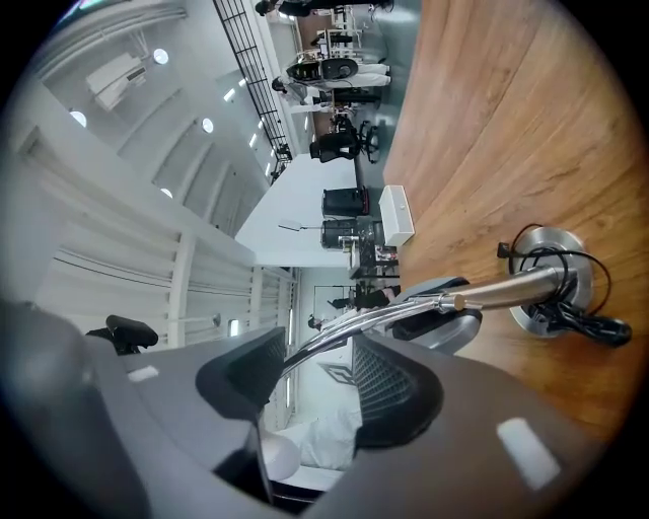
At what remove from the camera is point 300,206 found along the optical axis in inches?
154.14

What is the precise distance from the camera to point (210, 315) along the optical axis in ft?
6.50

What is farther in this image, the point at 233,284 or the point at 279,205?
the point at 279,205

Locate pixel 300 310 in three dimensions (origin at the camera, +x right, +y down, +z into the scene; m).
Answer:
(-0.715, 1.829, 4.934)

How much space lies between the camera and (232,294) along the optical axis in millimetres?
2601

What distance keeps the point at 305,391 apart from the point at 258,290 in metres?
4.08

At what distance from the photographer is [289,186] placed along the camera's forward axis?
424.4 cm

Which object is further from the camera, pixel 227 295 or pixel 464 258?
pixel 227 295

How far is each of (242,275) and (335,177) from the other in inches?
142.08

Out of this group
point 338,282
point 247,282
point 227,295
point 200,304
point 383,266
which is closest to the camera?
point 383,266

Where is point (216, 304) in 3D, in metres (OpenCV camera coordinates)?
(-1.721, 0.792, 2.152)

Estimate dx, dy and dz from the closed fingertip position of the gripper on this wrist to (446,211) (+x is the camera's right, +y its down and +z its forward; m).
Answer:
(0.357, -0.179, 0.245)

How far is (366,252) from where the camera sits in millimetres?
1374

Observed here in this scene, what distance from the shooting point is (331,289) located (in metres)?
4.85

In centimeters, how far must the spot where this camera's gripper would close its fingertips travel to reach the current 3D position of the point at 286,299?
537.2

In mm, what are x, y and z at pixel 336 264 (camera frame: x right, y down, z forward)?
(267, 150, 2876)

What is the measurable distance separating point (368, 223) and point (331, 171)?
3687mm

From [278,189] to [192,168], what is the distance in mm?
3783

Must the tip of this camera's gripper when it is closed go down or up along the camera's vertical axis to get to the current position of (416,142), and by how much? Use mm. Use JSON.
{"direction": "up", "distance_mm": 490}

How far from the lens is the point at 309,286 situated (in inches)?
198.16

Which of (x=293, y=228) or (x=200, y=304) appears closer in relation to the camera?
(x=200, y=304)

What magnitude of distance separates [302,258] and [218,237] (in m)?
1.52

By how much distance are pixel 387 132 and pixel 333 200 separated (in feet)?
6.14

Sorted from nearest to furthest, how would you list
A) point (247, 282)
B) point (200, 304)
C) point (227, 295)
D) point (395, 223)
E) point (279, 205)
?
point (395, 223), point (200, 304), point (227, 295), point (247, 282), point (279, 205)

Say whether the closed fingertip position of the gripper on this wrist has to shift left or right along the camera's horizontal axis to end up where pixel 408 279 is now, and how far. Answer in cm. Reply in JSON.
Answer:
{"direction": "right", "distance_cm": 38.4}

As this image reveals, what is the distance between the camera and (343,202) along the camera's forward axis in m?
3.35

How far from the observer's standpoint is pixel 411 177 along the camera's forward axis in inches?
21.10
